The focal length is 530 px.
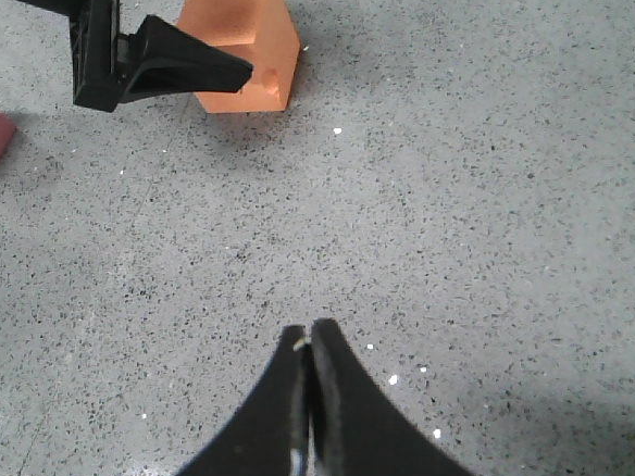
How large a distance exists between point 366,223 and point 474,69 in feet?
0.41

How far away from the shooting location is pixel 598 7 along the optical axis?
32.8cm

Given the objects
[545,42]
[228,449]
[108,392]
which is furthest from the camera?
[545,42]

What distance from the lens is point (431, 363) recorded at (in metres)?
0.26

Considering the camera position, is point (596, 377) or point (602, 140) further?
point (602, 140)

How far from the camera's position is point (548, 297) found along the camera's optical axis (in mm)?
259

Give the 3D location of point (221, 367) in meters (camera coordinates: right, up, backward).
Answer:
(-0.052, -0.070, -0.289)

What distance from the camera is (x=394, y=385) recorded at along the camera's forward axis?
0.854 feet

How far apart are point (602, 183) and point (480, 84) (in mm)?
95

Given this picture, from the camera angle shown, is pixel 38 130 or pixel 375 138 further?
pixel 38 130

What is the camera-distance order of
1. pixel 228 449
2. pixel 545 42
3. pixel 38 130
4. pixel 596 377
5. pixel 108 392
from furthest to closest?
pixel 38 130 → pixel 545 42 → pixel 108 392 → pixel 596 377 → pixel 228 449

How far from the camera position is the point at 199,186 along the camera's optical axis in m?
0.35

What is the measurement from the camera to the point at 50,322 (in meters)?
0.34

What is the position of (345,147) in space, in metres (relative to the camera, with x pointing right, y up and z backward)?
(0.018, 0.057, -0.334)

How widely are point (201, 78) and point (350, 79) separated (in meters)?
0.11

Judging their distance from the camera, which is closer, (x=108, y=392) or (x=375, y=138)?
(x=108, y=392)

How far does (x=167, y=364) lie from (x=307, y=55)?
0.23 meters

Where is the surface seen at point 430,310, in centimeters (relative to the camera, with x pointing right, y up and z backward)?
(5.7, -3.7, -27.2)

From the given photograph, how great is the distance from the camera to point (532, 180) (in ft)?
0.95

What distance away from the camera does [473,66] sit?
0.34 m

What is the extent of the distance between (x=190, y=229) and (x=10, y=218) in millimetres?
150

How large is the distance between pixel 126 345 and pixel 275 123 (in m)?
0.17

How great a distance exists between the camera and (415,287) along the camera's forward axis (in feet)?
0.92
